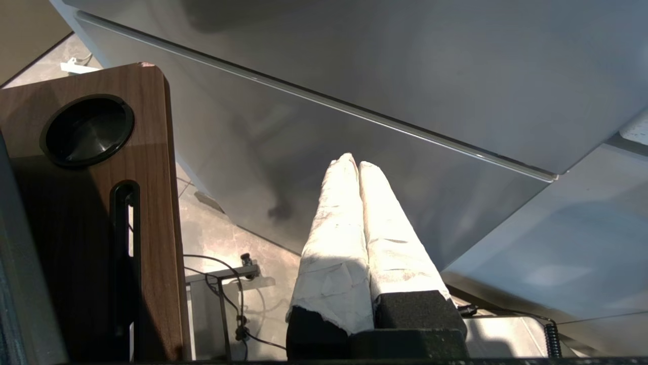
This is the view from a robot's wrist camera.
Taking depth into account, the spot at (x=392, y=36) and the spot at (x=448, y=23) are 4 cm apart.
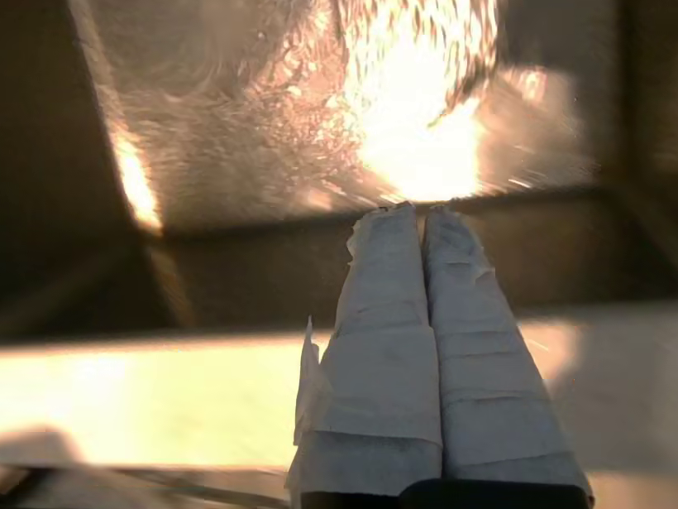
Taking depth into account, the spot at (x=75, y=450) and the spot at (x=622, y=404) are 39 cm apart.
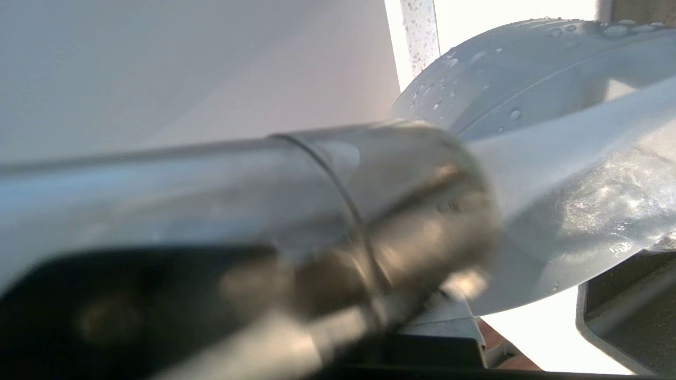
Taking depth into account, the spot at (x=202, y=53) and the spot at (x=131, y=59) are 5 cm apart.
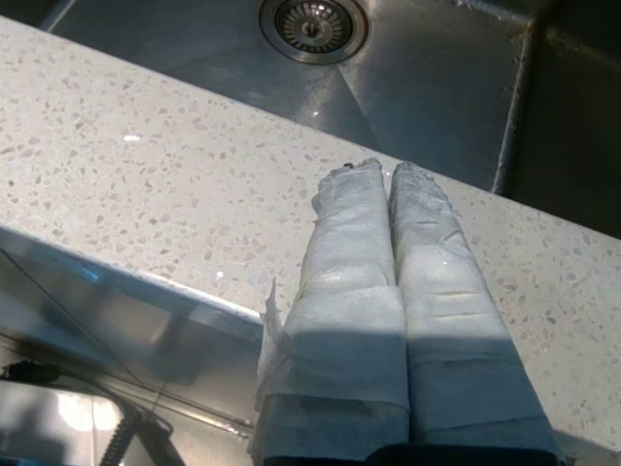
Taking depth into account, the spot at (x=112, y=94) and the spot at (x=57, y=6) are 38 cm apart.
